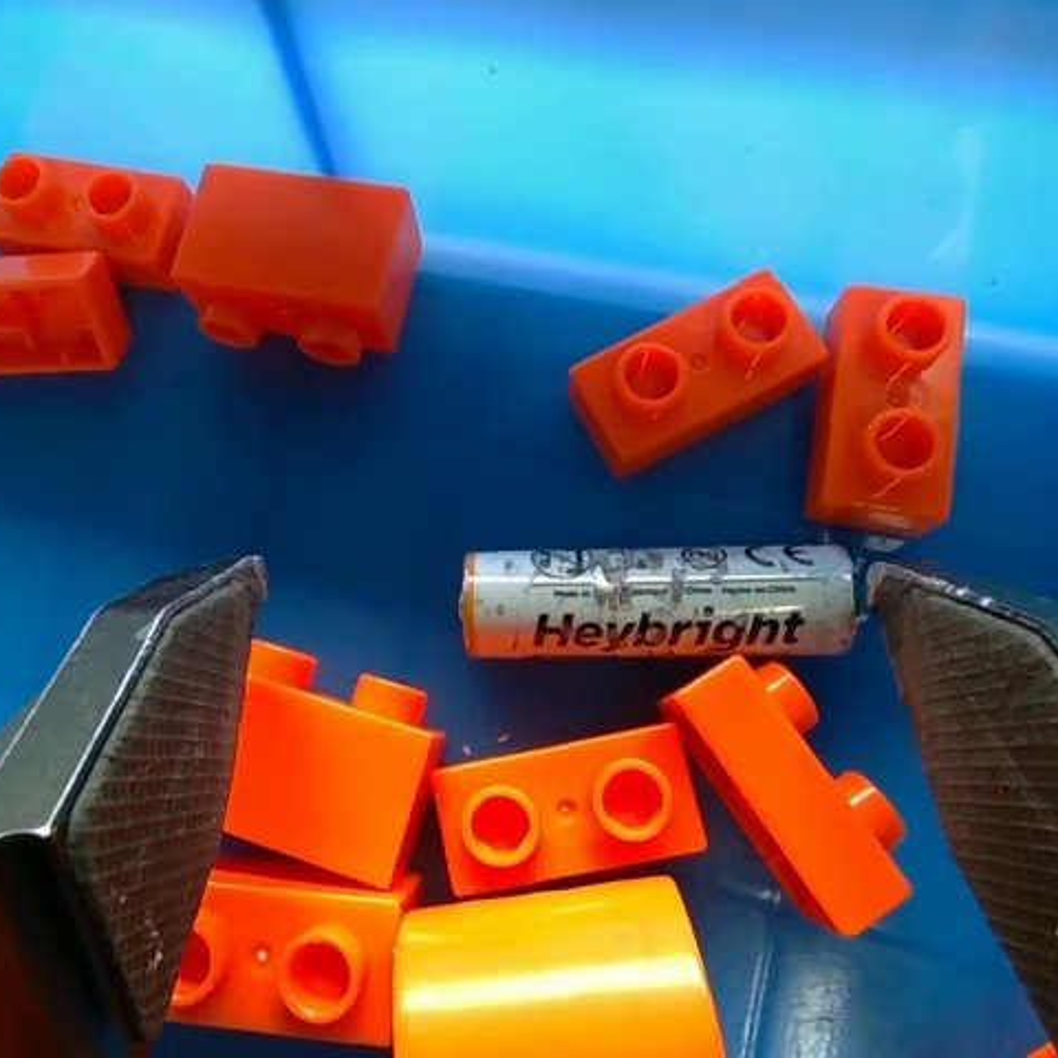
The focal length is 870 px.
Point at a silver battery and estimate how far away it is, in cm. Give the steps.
Location: (662, 600)
Endpoints: (459, 603), (856, 600)
Size in the image = sqrt((856 - 459)^2 + (603 - 600)^2) = 397 px
Actual size ≈ 5.2 cm
Depth = focal length * actual size / size in the image = 870 * 5.2 / 397 = 11.4 cm
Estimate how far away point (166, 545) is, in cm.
13.8
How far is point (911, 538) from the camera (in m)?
0.127
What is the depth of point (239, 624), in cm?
9.7
